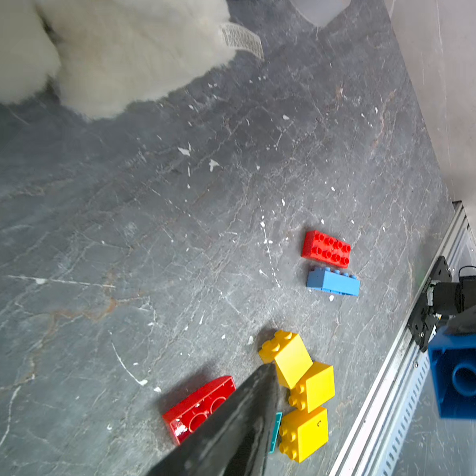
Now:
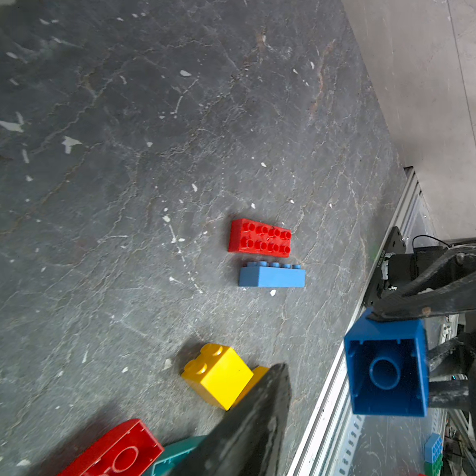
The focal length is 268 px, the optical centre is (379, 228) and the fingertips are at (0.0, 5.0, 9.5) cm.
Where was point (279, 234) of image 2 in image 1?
[341, 247]
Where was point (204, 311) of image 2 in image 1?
[279, 302]
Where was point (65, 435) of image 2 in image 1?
[182, 377]
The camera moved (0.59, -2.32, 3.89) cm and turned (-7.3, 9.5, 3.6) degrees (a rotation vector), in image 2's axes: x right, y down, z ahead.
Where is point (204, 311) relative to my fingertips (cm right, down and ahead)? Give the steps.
Match in image 1: (279, 302)
Lens distortion: small
Without the rotation = (279, 302) rotated by (7.3, -9.5, -3.6) degrees = (233, 278)
Disparity in y = 278 - 311 = -33 px
Pixels from centre = 278 - 228 = 50 px
Depth = (focal length * move down - pixels from centre * move ahead) / disparity = (268 * (-2.32) - 50 * 3.89) / (-33) = (-621.76 - 194.5) / (-33) = -816.26 / (-33) = 24.7 cm
Right of the camera ~ -16.1 cm
Down from the camera ~ 7.2 cm
Offset = (right, down, depth) - fingertips = (-16.1, 7.2, 24.7) - (0.0, 5.0, 9.5) = (-16.1, 2.2, 15.2) cm
Between the fingers? no
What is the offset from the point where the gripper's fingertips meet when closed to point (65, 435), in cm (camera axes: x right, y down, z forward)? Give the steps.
Match in image 1: (182, 377)
Lens distortion: small
Without the rotation = (182, 377) rotated by (7.3, -9.5, -3.6) degrees = (131, 367)
Disparity in y = 367 - 435 = -68 px
Pixels from centre = 367 - 228 = 139 px
Depth = (focal length * move down - pixels from centre * move ahead) / disparity = (268 * (-2.32) - 139 * 3.89) / (-68) = (-621.76 - 540.71) / (-68) = -1162.47 / (-68) = 17.1 cm
Right of the camera ~ -20.0 cm
Down from the camera ~ 12.4 cm
Offset = (right, down, depth) - fingertips = (-20.0, 12.4, 17.1) - (0.0, 5.0, 9.5) = (-20.0, 7.4, 7.6) cm
Between the fingers? no
